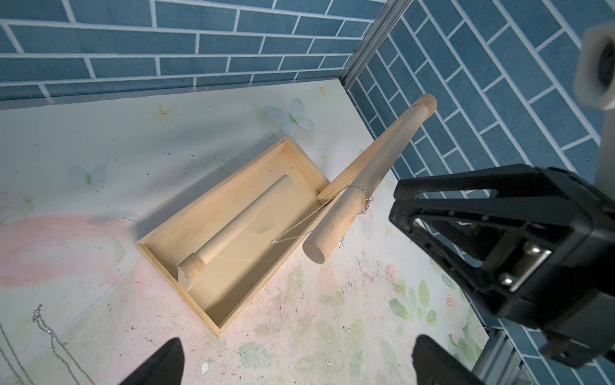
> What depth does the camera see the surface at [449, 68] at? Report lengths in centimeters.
51.5 centimeters
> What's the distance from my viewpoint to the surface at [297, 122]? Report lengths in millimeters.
523 millimeters
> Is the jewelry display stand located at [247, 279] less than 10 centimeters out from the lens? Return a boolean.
false
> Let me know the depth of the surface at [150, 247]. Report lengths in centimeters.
30.1 centimeters
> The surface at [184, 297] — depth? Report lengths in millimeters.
291 millimeters
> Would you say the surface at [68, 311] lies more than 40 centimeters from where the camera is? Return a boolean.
false
